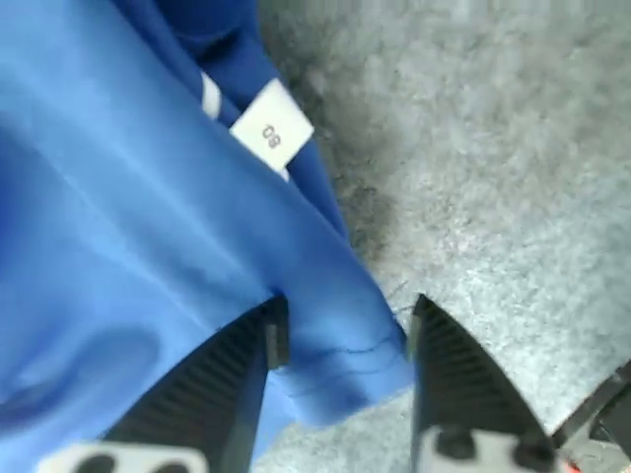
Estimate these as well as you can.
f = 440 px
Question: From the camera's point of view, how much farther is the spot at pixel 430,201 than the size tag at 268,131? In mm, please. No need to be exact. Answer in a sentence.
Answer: I'd say 23 mm.

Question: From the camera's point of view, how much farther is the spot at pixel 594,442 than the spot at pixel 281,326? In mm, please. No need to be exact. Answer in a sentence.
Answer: I'd say 61 mm.

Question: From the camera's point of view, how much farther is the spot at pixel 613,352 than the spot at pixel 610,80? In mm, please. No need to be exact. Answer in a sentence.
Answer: I'd say 46 mm.

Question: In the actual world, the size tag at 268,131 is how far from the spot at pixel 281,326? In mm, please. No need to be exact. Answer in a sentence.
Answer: It's about 51 mm.

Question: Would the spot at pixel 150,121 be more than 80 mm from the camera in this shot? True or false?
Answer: True

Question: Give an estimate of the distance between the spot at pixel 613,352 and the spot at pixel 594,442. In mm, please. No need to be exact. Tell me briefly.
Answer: 46 mm

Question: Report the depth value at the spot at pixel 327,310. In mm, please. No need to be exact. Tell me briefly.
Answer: 130 mm.

